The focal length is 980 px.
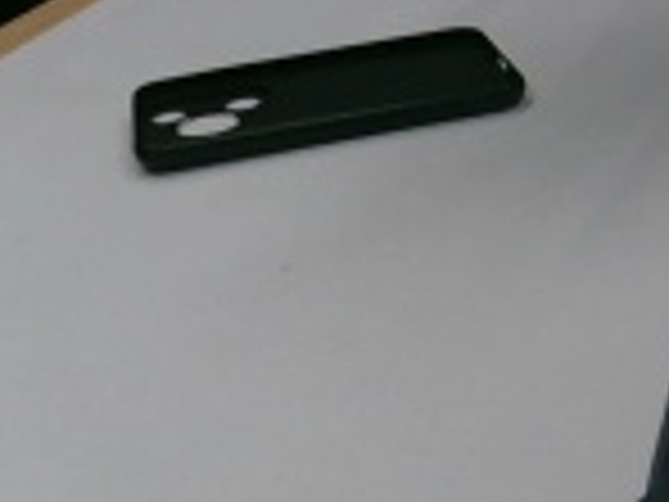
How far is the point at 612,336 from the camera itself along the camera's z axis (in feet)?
0.999

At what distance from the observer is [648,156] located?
397 millimetres

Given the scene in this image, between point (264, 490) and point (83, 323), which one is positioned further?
point (83, 323)

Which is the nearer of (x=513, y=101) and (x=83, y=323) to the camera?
(x=83, y=323)

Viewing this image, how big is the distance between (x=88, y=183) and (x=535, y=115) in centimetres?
19.0

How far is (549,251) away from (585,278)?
18 mm

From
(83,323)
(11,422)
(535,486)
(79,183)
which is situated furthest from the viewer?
(79,183)

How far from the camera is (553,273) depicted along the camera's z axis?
336 mm

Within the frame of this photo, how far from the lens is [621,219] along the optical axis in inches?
14.23

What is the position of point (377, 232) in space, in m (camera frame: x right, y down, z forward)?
(0.014, -0.006, 0.369)

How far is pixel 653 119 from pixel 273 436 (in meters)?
0.226

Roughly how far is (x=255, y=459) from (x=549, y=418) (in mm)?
79

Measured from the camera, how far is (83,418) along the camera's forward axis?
0.949 feet

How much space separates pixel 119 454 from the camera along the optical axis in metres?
0.274

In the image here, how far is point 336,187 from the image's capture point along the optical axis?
402mm

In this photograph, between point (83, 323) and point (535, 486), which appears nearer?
point (535, 486)

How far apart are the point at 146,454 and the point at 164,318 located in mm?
69

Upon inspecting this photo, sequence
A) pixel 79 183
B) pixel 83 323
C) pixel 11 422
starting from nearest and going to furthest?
pixel 11 422
pixel 83 323
pixel 79 183

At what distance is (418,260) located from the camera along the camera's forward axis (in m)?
0.351

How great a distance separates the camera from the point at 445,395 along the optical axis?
287 millimetres

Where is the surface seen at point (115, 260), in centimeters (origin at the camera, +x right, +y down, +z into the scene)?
(-8.4, 0.3, 37.0)

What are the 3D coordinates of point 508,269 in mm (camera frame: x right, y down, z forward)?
(55, 7, 340)
